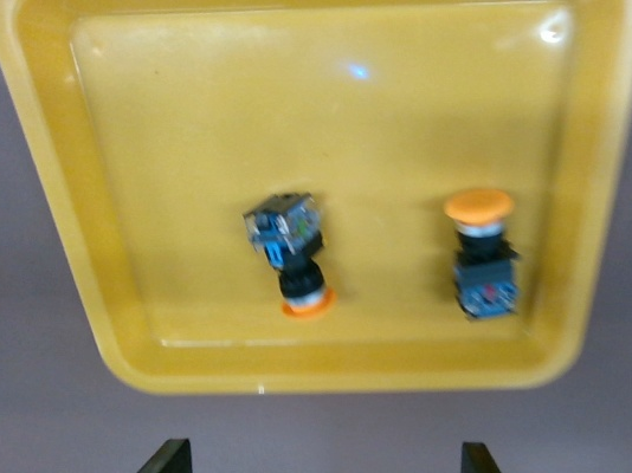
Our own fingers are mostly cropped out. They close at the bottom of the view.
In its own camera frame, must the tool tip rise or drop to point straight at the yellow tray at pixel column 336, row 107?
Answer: Up, toward the yellow tray at pixel column 336, row 107.
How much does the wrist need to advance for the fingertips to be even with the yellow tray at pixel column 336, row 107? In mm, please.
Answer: 130 mm or so.
